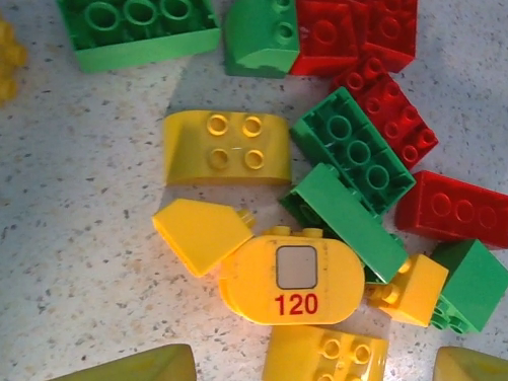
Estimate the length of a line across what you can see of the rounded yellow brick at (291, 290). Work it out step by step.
Actual span ≈ 3.8 cm
Endpoints: (291, 236), (291, 324)
Span in the image = 324 - 236 = 88 px
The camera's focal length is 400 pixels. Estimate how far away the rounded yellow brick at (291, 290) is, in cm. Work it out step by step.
Distance = focal length × actual span / span in the image = 400 × 3.8 / 88 = 17.3 cm
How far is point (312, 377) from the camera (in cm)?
18.2
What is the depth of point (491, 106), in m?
0.265
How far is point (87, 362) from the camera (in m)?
0.170
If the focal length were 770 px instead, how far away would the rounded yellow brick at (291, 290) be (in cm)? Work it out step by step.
Distance = focal length × actual span / span in the image = 770 × 3.8 / 88 = 33.2 cm
